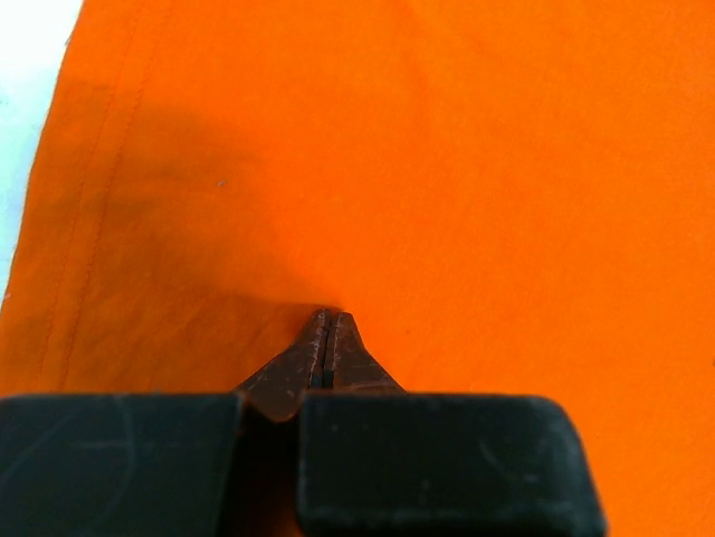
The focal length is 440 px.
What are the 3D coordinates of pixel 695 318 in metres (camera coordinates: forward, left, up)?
(0.163, -0.130, -0.017)

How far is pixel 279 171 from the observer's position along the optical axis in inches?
5.49

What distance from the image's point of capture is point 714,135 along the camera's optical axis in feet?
0.526

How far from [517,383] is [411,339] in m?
0.042

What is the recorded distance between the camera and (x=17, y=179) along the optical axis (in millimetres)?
125

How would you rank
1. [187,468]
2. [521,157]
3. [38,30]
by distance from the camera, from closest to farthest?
[187,468] → [38,30] → [521,157]

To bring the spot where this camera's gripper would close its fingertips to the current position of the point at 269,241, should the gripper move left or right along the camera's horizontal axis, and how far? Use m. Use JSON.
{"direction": "left", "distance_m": 0.020}

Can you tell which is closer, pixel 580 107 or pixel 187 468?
pixel 187 468

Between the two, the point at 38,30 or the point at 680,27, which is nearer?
the point at 38,30

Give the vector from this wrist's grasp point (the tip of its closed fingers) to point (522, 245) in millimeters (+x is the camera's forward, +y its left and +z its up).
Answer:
(4, -66, 26)

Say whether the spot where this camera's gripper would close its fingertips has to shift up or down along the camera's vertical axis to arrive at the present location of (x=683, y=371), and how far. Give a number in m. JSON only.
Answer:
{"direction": "down", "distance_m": 0.020}

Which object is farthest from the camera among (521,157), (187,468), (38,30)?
(521,157)

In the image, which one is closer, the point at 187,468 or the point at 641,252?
the point at 187,468

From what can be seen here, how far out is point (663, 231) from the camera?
0.528 ft

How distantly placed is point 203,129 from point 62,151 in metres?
0.041

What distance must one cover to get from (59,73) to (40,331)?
75 mm

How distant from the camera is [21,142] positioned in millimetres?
124

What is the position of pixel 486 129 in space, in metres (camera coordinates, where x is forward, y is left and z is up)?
(0.149, -0.047, 0.049)

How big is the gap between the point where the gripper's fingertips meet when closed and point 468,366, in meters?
0.050

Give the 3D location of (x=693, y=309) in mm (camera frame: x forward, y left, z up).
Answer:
(162, -129, -14)

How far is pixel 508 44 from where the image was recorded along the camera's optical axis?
0.480 feet

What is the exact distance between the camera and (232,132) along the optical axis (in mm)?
136

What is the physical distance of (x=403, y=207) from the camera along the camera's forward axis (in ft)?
0.481

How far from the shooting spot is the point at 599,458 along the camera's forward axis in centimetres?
16.0

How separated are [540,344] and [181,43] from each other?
154 mm

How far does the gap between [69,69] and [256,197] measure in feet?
0.205

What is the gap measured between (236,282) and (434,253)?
2.60 inches
